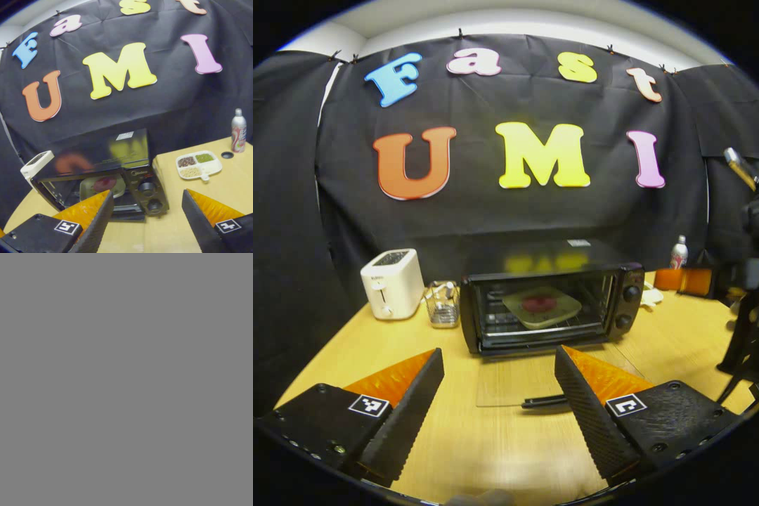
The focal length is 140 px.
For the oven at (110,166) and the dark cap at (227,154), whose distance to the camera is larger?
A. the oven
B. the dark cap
B.
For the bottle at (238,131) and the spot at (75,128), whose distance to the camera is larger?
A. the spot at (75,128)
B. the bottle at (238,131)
A.
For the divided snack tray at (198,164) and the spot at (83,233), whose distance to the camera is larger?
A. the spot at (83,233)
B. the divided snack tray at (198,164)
B.
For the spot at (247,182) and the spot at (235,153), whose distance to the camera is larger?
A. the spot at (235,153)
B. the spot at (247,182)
A.
